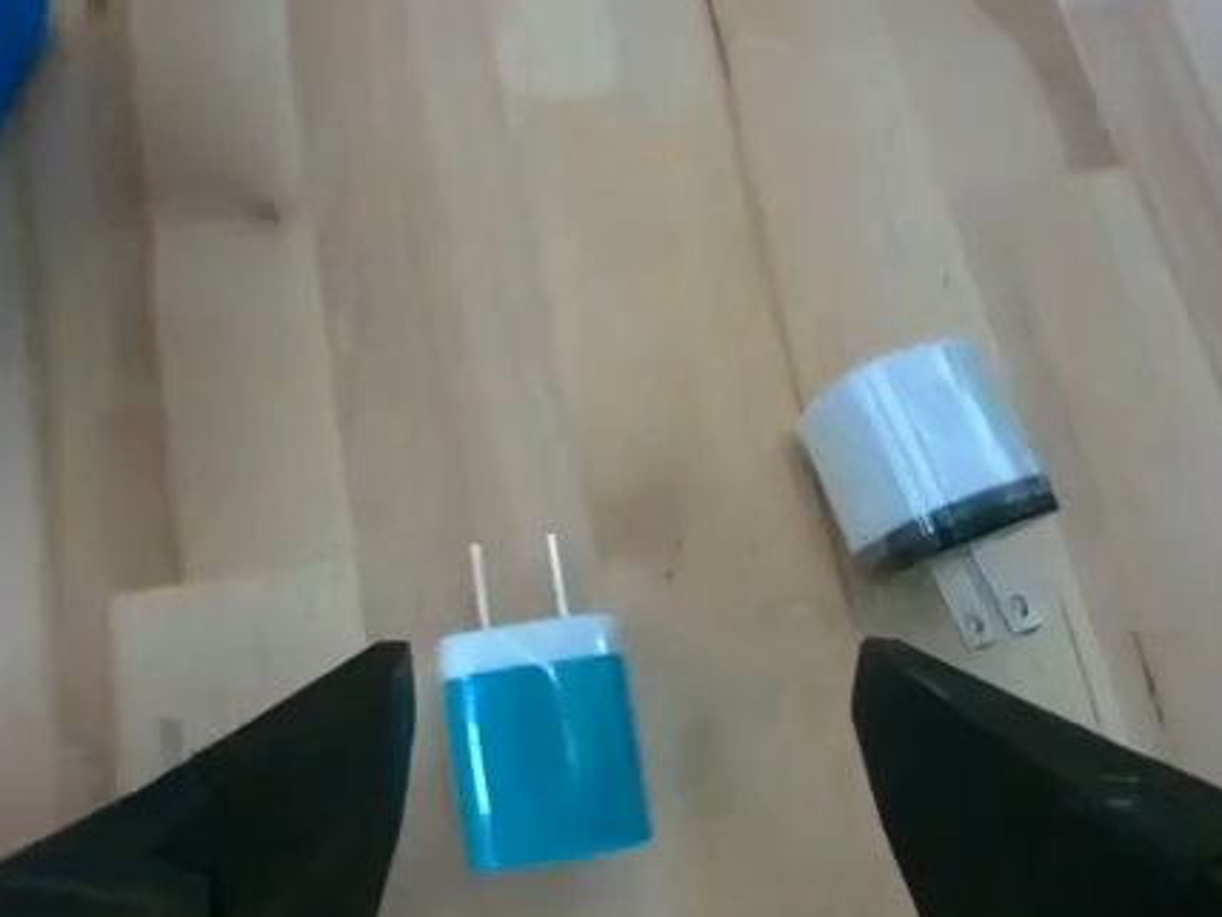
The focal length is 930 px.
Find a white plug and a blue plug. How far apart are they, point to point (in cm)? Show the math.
White plug: pixel (926, 467), depth ≈ 15.1 cm
Blue plug: pixel (549, 747), depth ≈ 13.1 cm
Difference in the image plane ≈ 7.4 cm
Depth difference = 15.1 − 13.1 = 2.0 cm
Total distance = √(difference in the image plane² + depth difference²) = √(7.4² + 2.0²) = 7.7 cm
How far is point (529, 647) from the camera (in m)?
0.135
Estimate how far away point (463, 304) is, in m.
0.183
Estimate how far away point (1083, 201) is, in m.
0.201
